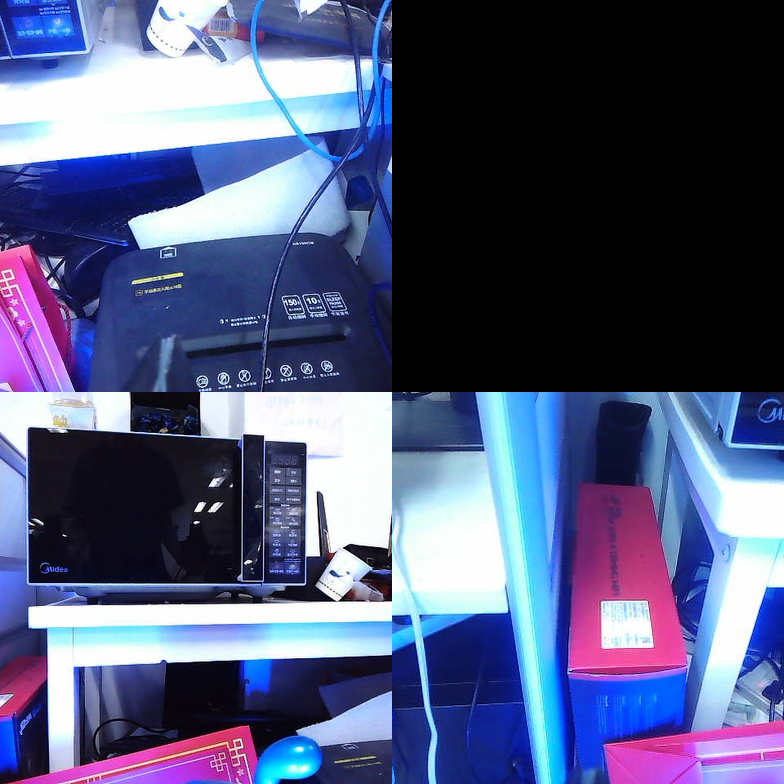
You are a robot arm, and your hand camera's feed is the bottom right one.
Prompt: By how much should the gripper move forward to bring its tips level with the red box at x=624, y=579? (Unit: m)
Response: 0.401 m

